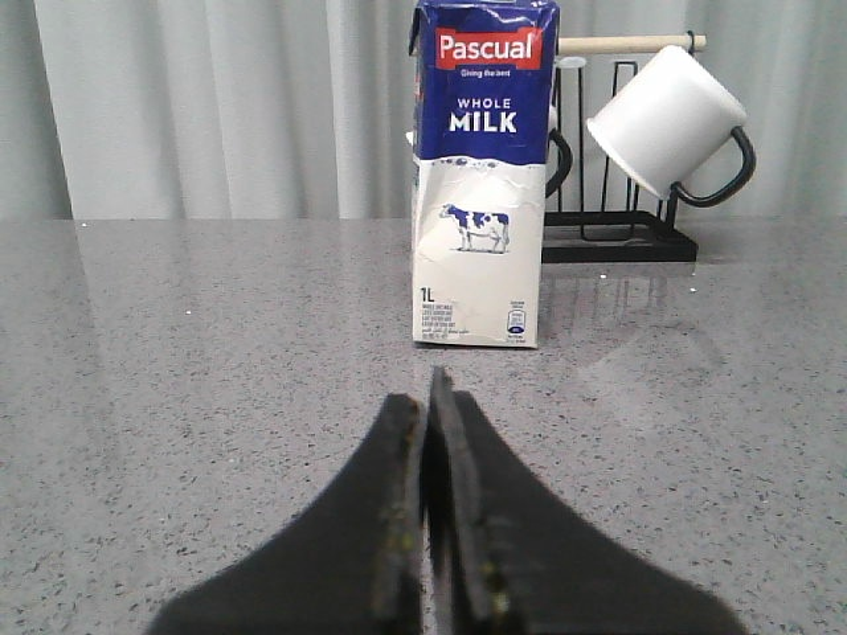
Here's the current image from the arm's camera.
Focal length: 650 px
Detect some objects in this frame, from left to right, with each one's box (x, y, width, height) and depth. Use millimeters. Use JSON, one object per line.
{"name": "blue white milk carton", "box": [412, 0, 146, 348], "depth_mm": 341}
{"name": "black mug rack", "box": [543, 60, 213, 203], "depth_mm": 598}
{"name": "white mug", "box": [586, 46, 170, 160], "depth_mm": 490}

